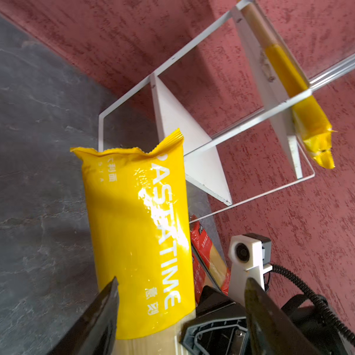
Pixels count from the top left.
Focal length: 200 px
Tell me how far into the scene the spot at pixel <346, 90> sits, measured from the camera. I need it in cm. 71.4 centimetres
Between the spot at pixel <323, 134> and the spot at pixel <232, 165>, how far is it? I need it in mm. 680 millimetres
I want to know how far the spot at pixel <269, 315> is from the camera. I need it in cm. 7.0 centimetres
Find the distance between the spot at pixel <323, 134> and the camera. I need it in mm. 218 millimetres
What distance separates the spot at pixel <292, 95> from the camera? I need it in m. 0.228 metres
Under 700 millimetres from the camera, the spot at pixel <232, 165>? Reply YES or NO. NO
